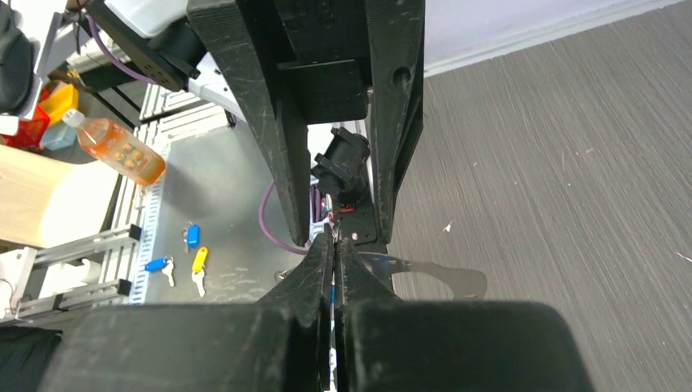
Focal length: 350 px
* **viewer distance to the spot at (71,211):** 137 cm
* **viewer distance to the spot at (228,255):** 64 cm
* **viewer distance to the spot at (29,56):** 41 cm
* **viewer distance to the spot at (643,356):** 41 cm
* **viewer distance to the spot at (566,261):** 48 cm
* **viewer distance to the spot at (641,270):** 45 cm
